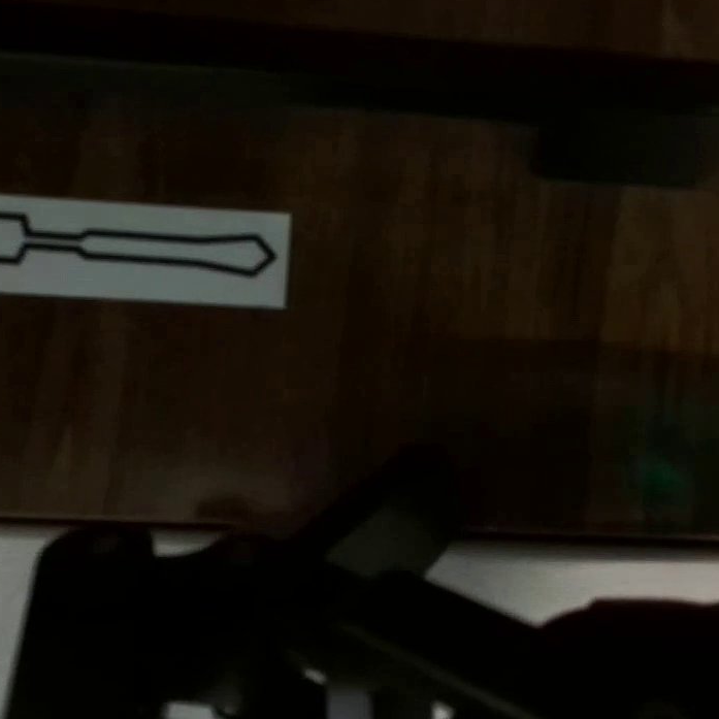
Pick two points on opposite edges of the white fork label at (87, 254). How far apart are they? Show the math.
Physical span ≈ 1.9 cm
Edge pixels: (85, 298), (91, 201)
Span in pixels = √((91 − 85)² + (298 − 201)²) = 97 px
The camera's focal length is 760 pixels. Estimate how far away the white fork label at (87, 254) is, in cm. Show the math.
Distance = focal length × physical span / span in pixels = 760 × 1.9 / 97 = 14.9 cm
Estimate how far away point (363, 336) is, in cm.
14.5
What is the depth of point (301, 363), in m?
0.143
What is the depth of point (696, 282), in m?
0.152
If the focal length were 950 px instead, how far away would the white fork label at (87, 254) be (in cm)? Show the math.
Distance = focal length × physical span / span in pixels = 950 × 1.9 / 97 = 18.6 cm
